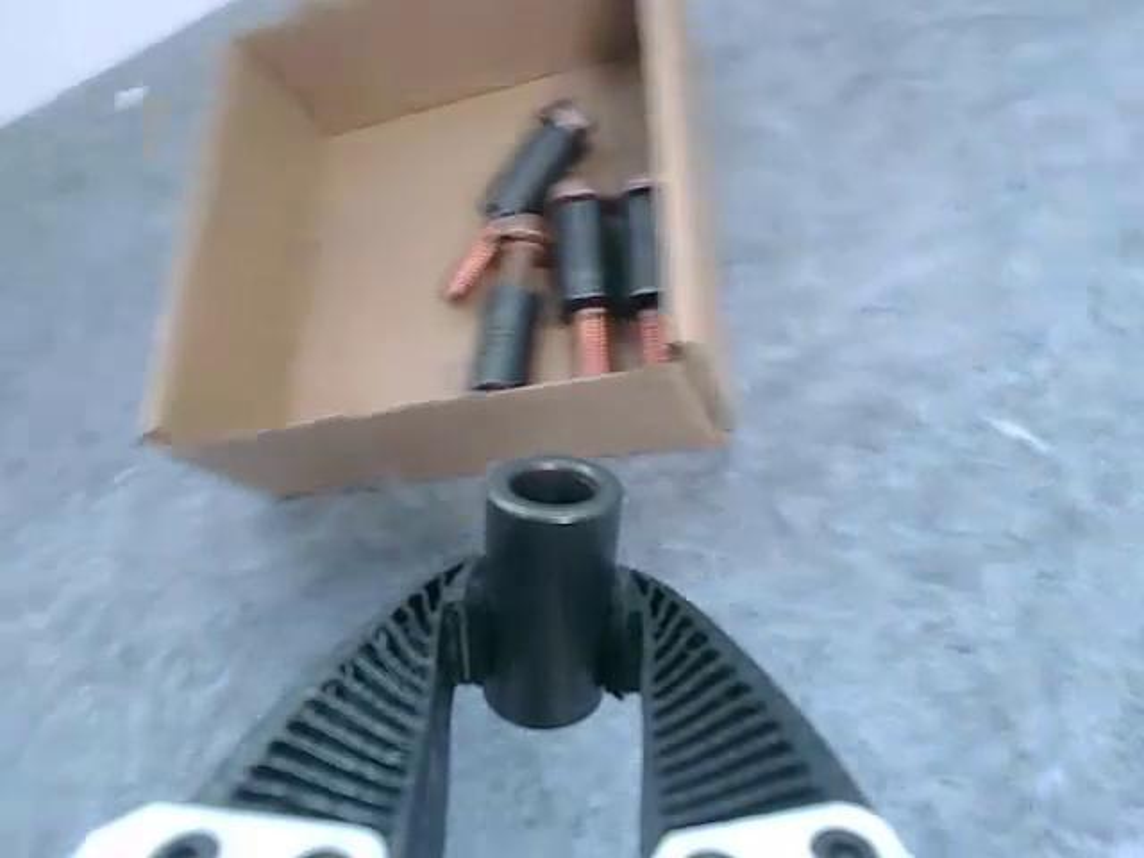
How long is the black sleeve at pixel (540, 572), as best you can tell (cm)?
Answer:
4.0 cm
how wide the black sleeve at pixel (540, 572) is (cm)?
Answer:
1.9 cm
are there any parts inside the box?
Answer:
Yes, there are several.
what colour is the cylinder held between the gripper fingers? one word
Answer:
Black
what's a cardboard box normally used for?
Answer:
It's used for storing or carrying things.
